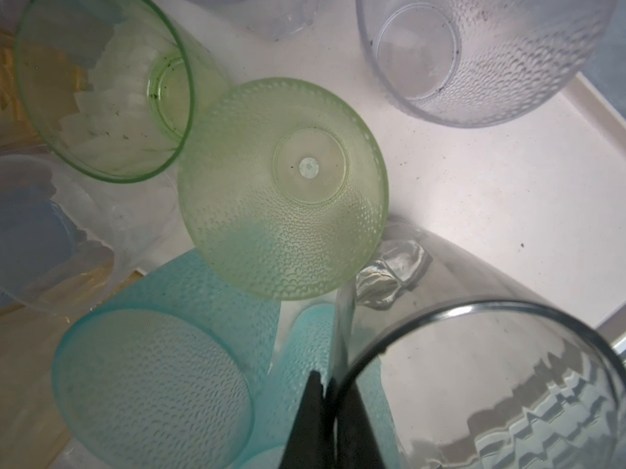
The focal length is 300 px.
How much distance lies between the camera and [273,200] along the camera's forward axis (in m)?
0.109

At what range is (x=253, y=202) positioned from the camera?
11.0 cm

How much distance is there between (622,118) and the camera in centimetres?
16.1

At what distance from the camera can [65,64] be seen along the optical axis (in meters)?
0.137

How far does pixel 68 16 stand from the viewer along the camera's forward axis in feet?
0.410

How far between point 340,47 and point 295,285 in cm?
14.0

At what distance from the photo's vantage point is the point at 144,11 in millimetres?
120

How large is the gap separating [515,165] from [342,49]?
131 mm

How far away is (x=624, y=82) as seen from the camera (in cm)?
16.6

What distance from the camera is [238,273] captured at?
118 mm

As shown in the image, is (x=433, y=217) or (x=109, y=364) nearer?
(x=109, y=364)

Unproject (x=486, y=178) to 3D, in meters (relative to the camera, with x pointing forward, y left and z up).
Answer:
(0.190, -0.116, 0.035)

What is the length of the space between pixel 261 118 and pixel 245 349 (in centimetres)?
7.9

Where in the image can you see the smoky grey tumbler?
(492,396)

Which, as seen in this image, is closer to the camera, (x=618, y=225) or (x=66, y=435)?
(x=66, y=435)

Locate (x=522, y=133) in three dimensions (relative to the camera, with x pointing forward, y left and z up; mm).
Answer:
(179, -134, 60)

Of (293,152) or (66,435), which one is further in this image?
(66,435)

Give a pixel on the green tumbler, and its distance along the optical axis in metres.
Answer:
(280,189), 0.107 metres

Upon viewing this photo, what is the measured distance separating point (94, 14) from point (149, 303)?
0.382 feet

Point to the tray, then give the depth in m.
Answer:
[516,189], 0.190 m
